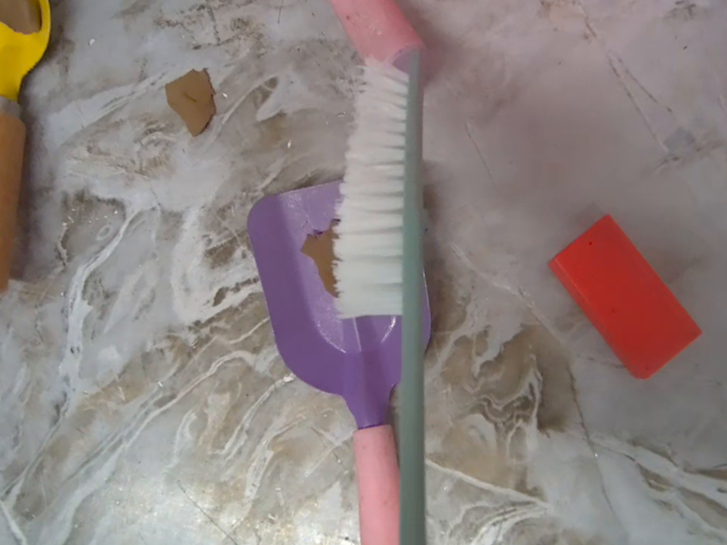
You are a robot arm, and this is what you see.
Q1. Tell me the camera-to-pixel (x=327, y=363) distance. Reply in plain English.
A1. Estimated at 225 millimetres.

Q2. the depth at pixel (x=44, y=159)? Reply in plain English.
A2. Around 273 millimetres.

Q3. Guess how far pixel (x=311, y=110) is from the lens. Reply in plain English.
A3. It's roughly 250 millimetres from the lens.

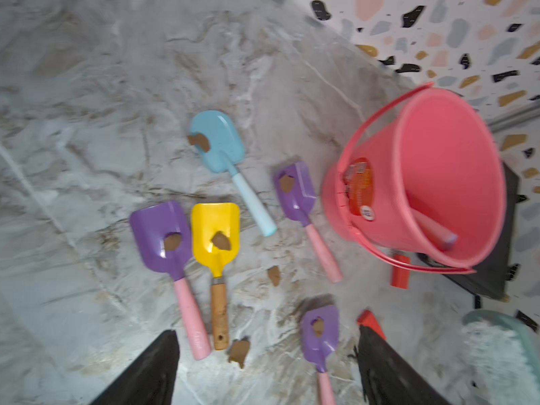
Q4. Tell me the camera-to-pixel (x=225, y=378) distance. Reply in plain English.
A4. Estimated at 322 millimetres.

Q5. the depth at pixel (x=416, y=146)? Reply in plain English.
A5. Around 379 millimetres.

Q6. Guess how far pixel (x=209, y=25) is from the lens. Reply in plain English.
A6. It's roughly 385 millimetres from the lens.

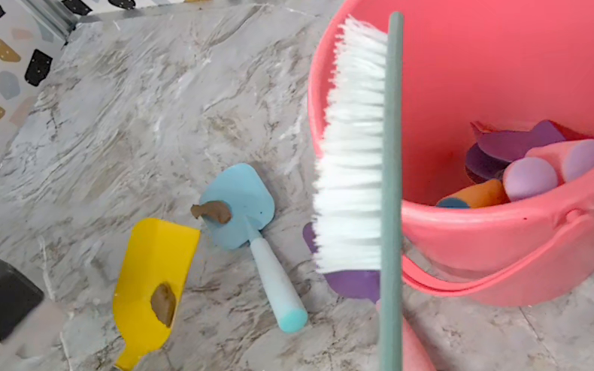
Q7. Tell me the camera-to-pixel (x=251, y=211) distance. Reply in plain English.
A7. Estimated at 528 millimetres.

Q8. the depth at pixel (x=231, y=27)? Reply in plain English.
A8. Around 719 millimetres.

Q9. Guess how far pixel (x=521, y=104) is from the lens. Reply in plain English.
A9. It's roughly 378 millimetres from the lens.

